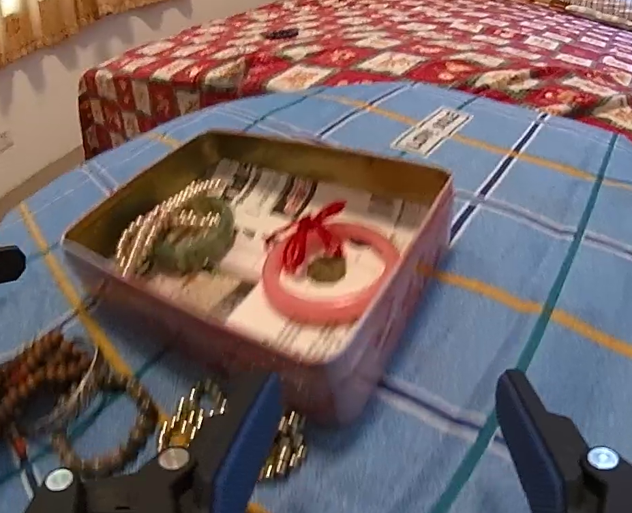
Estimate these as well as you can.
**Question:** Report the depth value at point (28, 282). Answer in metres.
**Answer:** about 0.255 metres

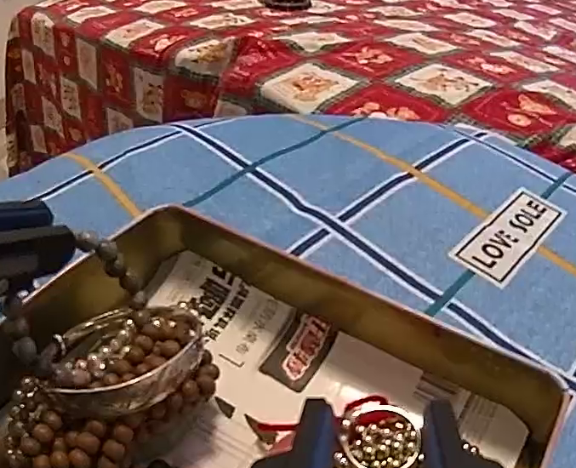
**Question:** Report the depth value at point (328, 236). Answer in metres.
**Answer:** about 0.293 metres

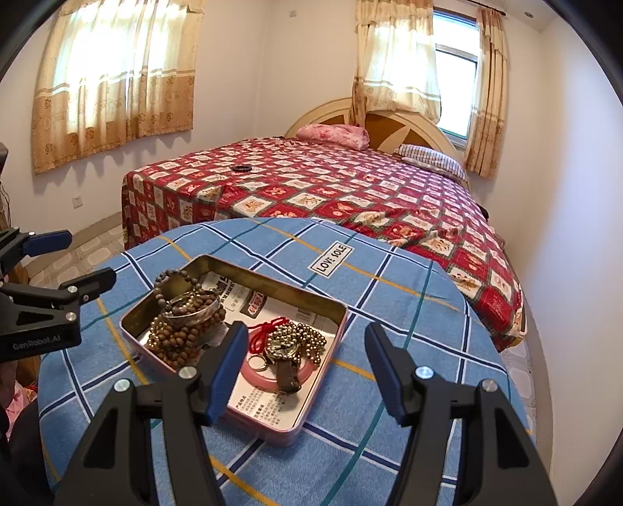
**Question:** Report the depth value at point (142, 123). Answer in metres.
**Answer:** about 1.291 metres

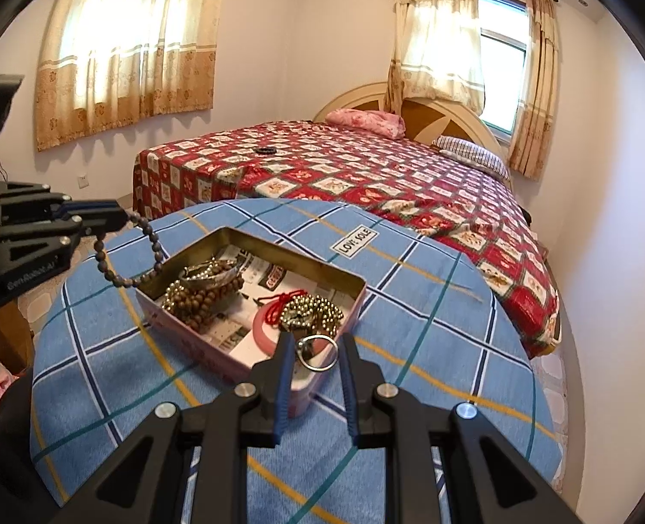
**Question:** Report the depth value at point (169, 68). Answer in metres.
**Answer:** about 1.295 metres

